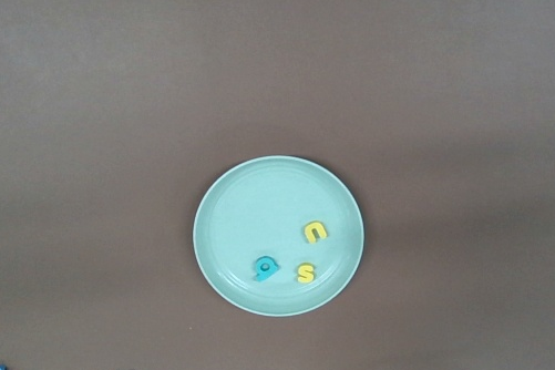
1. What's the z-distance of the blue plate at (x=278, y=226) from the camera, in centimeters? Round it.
52 cm
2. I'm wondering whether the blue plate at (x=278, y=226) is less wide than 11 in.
yes
